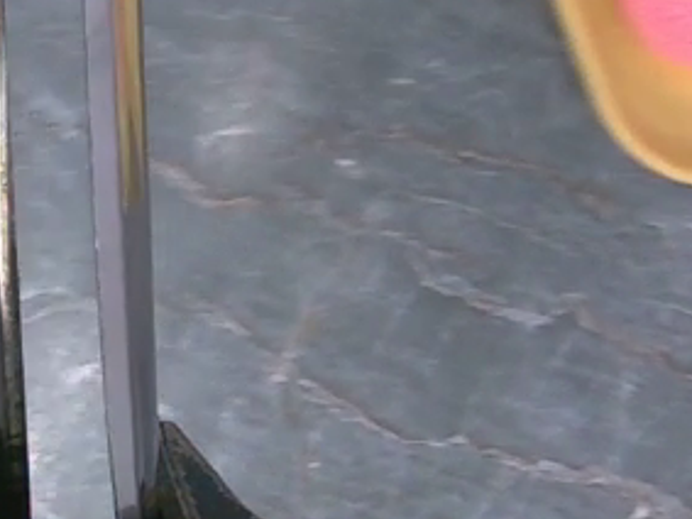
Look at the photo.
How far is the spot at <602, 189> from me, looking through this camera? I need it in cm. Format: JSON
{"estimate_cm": 26.8}
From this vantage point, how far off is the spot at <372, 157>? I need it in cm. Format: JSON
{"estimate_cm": 25.5}
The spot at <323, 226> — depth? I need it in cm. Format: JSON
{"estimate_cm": 25.7}
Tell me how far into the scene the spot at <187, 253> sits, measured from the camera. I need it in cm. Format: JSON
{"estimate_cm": 25.3}
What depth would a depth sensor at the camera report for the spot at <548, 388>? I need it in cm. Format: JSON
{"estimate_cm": 28.1}
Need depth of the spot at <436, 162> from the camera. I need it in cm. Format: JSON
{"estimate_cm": 25.8}
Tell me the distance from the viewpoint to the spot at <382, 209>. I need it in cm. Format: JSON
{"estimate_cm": 25.9}
